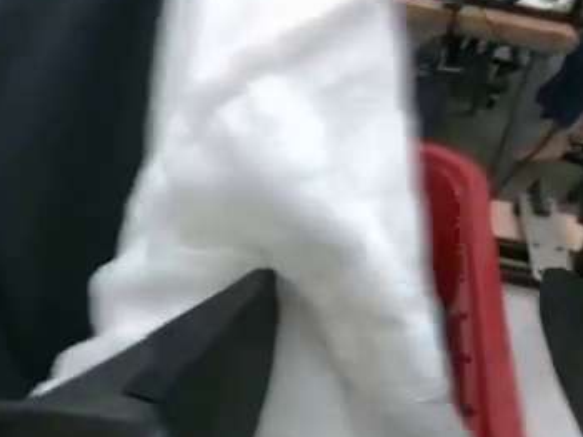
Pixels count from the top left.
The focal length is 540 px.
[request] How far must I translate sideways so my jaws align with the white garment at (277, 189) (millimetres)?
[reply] 25 mm left.
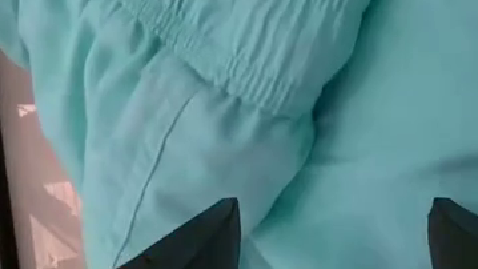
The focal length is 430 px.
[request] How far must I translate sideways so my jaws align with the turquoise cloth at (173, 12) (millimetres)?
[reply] 51 mm left.
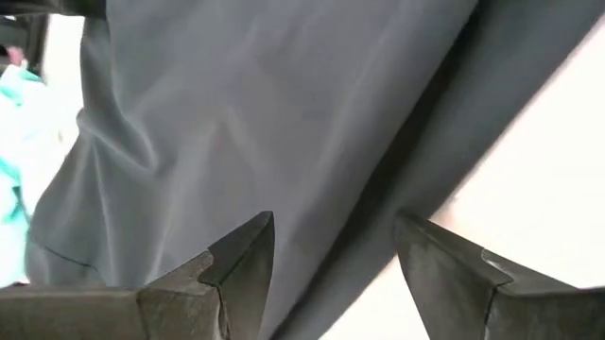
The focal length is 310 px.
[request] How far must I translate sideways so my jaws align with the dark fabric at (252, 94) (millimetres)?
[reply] 37 mm left.
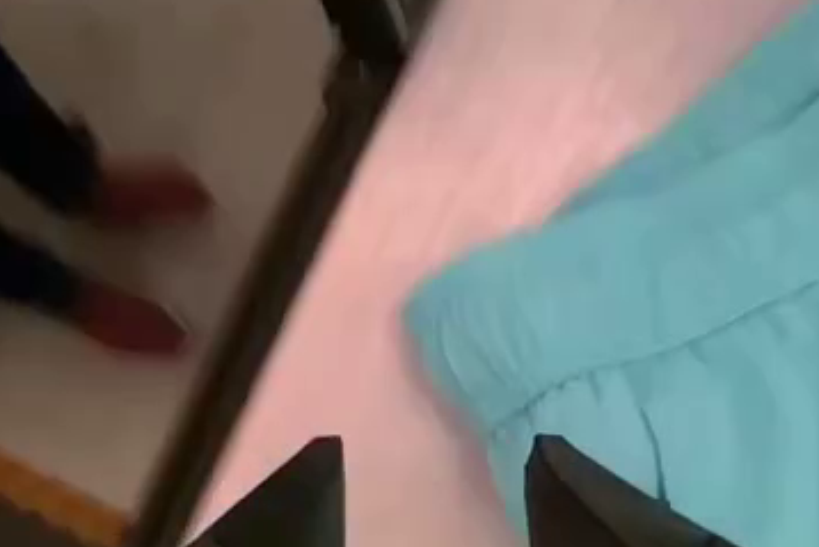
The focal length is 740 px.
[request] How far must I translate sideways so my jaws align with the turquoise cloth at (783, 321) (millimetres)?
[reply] 111 mm right.
